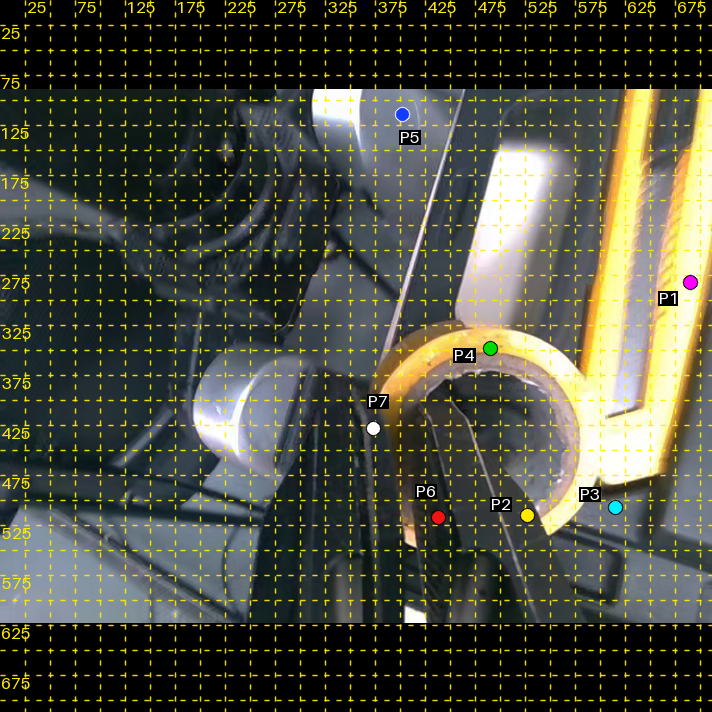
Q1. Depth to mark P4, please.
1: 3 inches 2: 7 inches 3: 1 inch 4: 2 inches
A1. 1

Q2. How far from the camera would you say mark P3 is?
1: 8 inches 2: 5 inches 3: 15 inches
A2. 2

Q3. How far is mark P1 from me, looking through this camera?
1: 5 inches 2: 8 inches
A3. 1

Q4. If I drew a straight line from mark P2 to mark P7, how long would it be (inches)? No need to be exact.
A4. 1 inch

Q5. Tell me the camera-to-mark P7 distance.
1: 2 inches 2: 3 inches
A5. 2

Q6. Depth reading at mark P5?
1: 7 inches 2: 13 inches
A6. 2

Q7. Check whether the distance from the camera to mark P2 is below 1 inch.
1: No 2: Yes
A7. 1

